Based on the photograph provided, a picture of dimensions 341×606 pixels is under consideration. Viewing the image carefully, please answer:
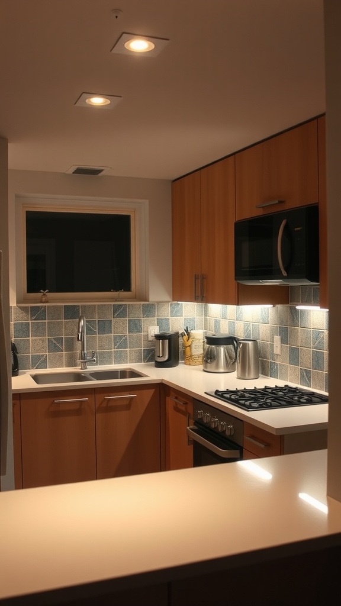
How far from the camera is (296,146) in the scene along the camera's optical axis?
2.80 meters

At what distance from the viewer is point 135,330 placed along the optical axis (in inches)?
167

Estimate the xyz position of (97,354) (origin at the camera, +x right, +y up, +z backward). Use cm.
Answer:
(-53, -37, -414)

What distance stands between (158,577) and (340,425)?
1.97 feet

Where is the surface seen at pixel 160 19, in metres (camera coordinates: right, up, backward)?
(-0.03, 0.84, -1.67)

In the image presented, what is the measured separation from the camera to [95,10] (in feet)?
5.26

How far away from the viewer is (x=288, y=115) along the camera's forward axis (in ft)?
8.68

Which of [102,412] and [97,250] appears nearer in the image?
[102,412]

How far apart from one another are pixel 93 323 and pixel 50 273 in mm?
498

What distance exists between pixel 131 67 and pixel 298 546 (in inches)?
64.6

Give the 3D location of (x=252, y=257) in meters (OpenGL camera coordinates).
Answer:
(0.45, 0.25, -3.10)

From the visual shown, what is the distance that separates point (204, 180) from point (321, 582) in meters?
2.81

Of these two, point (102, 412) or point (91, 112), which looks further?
point (102, 412)

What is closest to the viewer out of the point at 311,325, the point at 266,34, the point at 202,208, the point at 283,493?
the point at 283,493

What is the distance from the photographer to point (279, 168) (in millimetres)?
2941

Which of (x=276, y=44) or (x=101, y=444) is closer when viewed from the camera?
(x=276, y=44)

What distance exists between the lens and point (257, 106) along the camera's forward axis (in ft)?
8.18

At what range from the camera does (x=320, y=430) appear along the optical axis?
8.50 ft

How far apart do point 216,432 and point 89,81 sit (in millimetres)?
1867

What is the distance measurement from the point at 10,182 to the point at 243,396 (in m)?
2.15

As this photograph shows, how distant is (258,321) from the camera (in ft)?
12.2

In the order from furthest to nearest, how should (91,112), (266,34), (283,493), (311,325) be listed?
(311,325) > (91,112) > (266,34) > (283,493)

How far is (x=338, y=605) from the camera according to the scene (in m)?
1.40
